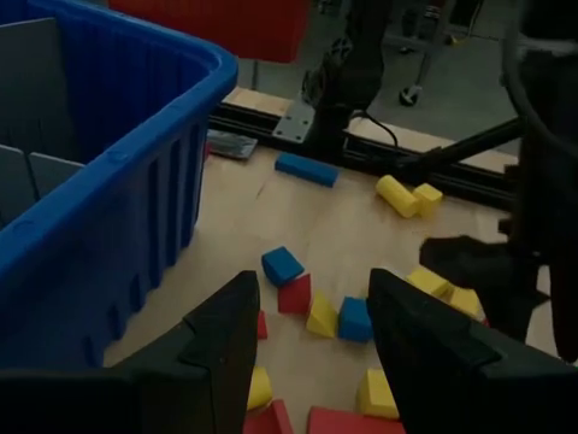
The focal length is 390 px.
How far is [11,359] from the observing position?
7.49 inches

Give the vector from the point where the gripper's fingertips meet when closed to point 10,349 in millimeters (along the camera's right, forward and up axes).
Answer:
(-144, 76, -45)

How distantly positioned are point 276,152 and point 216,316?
55.3 centimetres

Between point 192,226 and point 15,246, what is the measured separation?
26.1 centimetres

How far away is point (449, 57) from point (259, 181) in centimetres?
351.0

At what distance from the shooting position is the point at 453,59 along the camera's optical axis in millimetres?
3407

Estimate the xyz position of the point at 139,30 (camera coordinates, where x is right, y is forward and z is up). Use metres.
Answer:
(-0.136, 0.349, 0.168)

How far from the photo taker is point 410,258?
482 mm

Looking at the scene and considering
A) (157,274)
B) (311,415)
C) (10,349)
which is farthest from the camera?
(157,274)

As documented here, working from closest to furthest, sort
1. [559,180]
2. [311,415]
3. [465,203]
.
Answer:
[559,180], [311,415], [465,203]

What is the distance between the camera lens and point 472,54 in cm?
361.0

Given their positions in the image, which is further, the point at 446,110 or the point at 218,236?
the point at 446,110

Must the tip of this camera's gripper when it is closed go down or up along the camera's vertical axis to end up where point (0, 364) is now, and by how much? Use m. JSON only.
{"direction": "down", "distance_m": 0.051}

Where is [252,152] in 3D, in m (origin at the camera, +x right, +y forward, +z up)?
(-0.056, 0.596, 0.098)

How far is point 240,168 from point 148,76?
8.71 inches

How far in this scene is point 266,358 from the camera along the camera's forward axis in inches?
13.97

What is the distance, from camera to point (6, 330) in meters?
0.176

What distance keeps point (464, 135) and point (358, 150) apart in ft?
6.536

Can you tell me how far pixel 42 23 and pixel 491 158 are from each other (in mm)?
681

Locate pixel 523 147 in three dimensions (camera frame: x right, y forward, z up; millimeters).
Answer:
(158, 265, 47)

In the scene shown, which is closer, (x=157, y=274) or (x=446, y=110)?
(x=157, y=274)

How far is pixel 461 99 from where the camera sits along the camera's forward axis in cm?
278.1

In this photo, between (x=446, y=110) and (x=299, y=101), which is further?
(x=446, y=110)

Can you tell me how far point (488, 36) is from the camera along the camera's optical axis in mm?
3876

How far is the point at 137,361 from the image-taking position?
5.9cm

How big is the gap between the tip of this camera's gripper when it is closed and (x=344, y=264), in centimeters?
35.5

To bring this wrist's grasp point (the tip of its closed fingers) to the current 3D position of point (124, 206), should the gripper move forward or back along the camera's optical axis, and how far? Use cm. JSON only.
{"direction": "forward", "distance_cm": 13.8}
